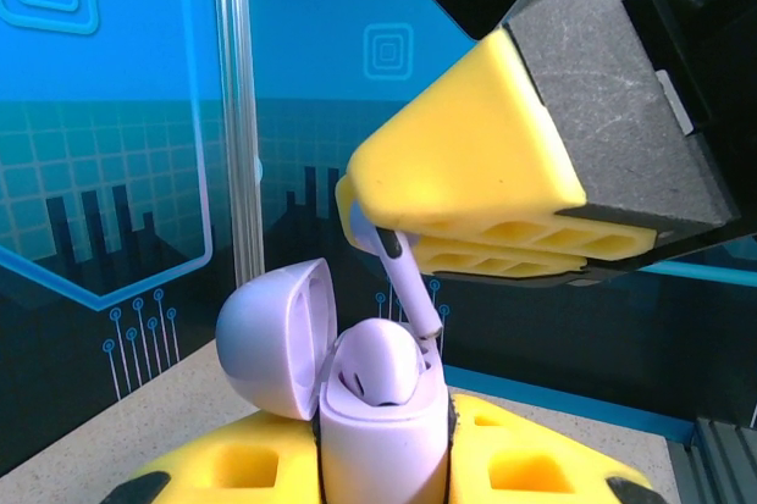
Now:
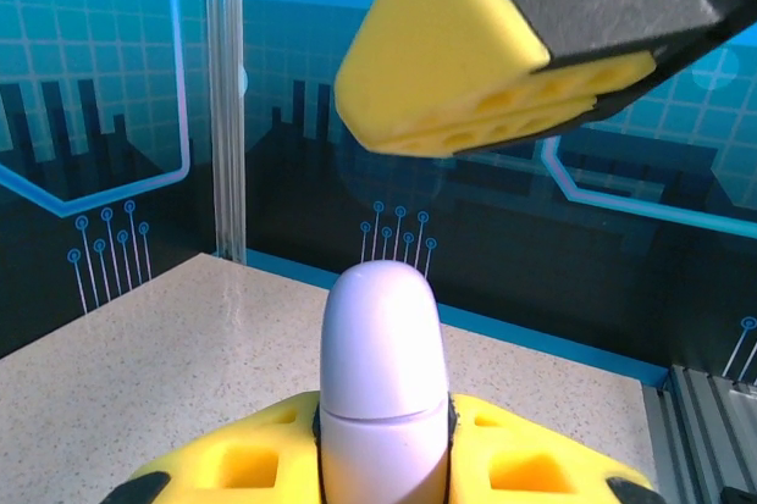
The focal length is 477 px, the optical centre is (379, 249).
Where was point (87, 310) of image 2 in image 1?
[120, 397]
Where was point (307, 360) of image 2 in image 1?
hidden
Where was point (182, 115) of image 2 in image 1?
[204, 206]
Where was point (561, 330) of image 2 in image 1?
[580, 387]
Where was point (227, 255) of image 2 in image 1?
hidden
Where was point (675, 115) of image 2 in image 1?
hidden
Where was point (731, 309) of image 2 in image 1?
[748, 358]
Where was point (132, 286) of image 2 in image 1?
[162, 369]
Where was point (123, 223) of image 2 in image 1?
[153, 311]
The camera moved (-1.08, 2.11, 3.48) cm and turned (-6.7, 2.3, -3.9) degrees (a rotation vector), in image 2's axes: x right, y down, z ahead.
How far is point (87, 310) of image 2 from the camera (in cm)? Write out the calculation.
Same point in image 1: (120, 397)
Lens distortion: small
With the camera's turn undone = (120, 397) rotated by (6.7, -2.3, 3.9) degrees = (94, 322)
Shift in y = 322 − 310 = 12 px
Pixels from centre = 322 − 249 = 73 px
Depth = (focal length × move down − pixels from centre × move ahead) / shift = (477 × 2.11 − 73 × 3.48) / 12 = (1006.47 − 254.04) / 12 = 752.43 / 12 = 62.7 cm
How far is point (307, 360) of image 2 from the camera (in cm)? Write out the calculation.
Same point in image 1: hidden, so can't triangulate
Depth by eye ≈ 58.9 cm
